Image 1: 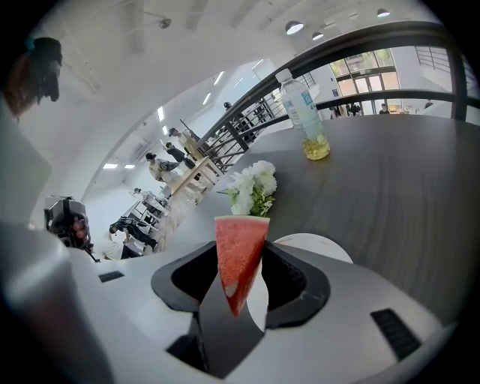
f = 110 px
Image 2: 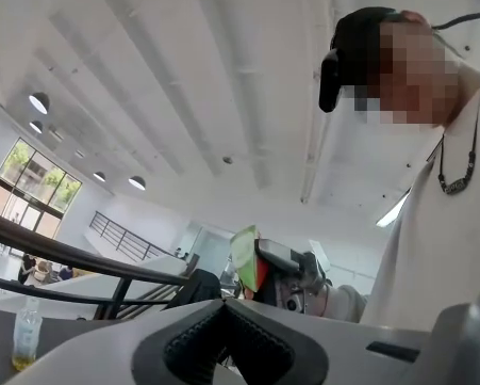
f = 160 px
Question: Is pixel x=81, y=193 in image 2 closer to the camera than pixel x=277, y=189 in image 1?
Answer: No

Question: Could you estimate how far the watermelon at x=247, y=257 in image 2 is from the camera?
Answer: 0.208 metres

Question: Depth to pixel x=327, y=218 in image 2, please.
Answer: 3.300 metres

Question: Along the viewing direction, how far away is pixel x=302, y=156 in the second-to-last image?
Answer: 0.284 metres

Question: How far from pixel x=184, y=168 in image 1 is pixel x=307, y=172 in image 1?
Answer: 2.317 metres

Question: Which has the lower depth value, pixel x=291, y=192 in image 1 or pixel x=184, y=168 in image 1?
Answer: Pixel x=291, y=192 in image 1

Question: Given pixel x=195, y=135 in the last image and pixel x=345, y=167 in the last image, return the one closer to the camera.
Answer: Pixel x=345, y=167 in the last image

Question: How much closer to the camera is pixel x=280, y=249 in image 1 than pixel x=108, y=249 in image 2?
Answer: 3.960 metres

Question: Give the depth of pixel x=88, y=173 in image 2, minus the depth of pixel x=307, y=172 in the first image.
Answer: 4.102 metres

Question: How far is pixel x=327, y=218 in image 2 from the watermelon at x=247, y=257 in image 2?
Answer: 3.654 metres

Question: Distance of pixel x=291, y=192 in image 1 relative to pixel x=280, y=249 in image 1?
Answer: 0.174 metres

